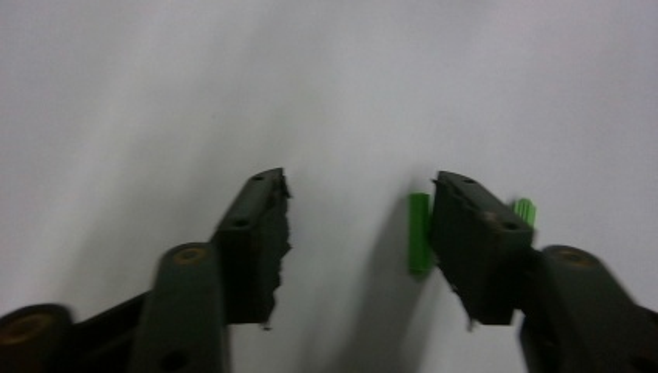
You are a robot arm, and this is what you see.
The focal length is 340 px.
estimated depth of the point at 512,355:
0.108m
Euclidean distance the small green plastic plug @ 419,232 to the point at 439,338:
0.034m
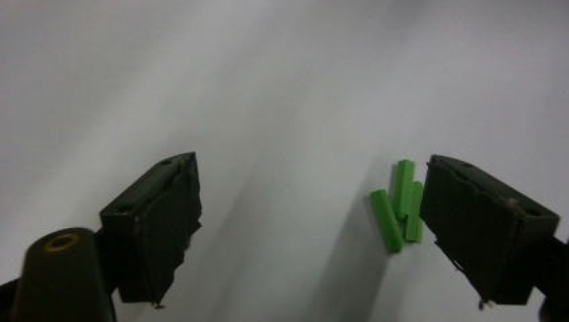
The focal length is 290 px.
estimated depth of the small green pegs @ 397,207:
0.119m
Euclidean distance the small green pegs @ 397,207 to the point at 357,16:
0.111m
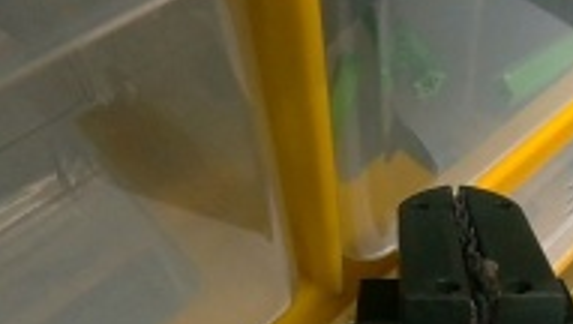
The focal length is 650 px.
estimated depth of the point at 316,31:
0.068m
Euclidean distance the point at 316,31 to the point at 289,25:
0.003m
